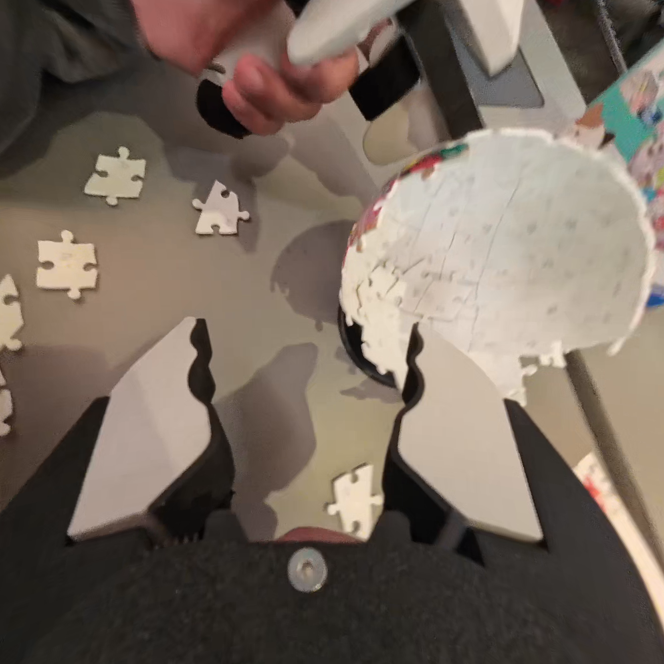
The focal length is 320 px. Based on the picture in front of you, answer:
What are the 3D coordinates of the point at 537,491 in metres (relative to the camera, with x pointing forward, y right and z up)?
(0.066, 0.041, -0.032)

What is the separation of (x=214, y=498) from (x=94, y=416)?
0.120 ft

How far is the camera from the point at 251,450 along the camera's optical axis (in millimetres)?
178

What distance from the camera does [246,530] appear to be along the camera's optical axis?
166mm

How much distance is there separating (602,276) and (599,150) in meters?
0.24

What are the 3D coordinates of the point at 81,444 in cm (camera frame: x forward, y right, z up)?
(6.8, -5.6, -2.5)

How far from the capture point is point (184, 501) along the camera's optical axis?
0.06 m

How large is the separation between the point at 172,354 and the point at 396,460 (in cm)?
7.3

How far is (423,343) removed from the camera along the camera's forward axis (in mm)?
111

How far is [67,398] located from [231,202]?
0.15m

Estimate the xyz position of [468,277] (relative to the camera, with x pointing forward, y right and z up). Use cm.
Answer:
(18.8, 7.5, 3.0)

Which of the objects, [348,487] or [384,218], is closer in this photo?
[384,218]

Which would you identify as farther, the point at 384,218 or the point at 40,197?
the point at 40,197

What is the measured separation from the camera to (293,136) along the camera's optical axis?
24.8 cm

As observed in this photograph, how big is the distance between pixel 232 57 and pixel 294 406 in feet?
0.61

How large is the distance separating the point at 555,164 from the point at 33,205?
0.26 m

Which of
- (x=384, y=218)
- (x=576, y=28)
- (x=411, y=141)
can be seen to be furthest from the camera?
(x=576, y=28)

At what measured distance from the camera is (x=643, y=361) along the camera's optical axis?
30.5 cm

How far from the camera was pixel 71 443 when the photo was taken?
2.66 inches

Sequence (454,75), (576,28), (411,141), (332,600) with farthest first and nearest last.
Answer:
(576,28), (411,141), (454,75), (332,600)

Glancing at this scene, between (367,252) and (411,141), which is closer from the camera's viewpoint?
(367,252)

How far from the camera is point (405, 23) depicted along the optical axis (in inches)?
6.55

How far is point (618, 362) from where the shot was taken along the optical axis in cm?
29.5
